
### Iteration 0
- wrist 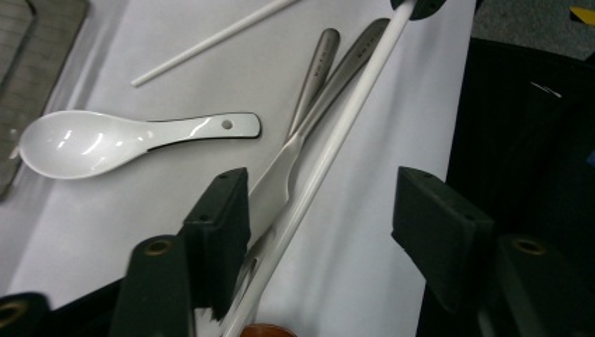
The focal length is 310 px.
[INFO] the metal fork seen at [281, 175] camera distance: 7 inches
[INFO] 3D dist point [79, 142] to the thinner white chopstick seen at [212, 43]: 4 inches

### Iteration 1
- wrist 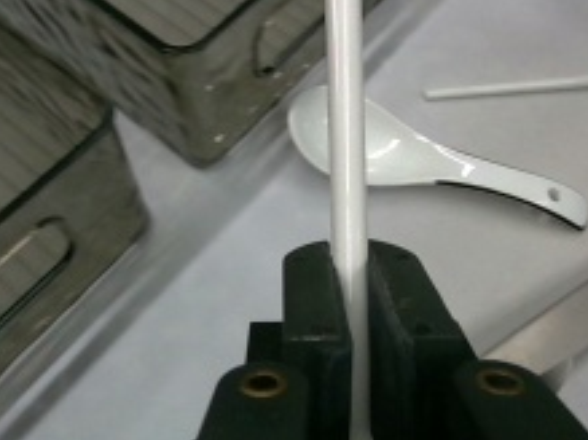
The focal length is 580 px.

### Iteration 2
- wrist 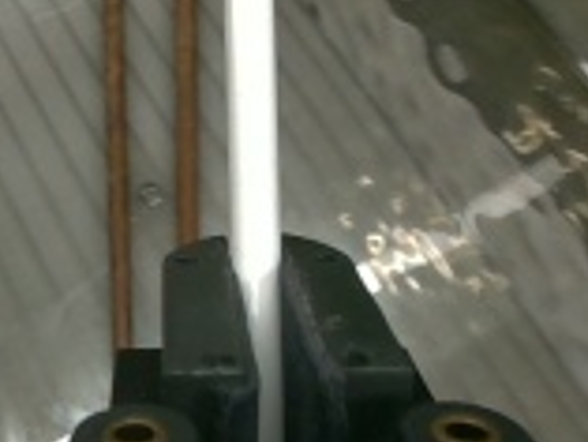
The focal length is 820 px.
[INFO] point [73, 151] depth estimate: 9 inches

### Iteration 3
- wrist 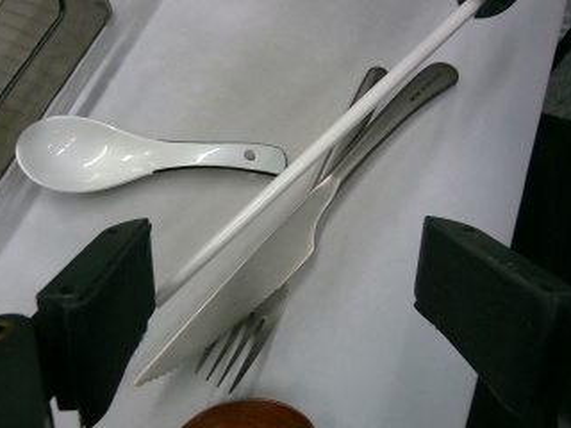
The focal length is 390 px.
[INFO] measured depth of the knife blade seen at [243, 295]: 7 inches
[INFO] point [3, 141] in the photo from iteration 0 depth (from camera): 7 inches
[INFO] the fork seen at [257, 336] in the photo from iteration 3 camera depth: 7 inches
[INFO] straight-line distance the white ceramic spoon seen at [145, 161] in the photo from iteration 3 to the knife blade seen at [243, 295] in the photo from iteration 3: 3 inches
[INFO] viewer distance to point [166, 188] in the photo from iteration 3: 8 inches
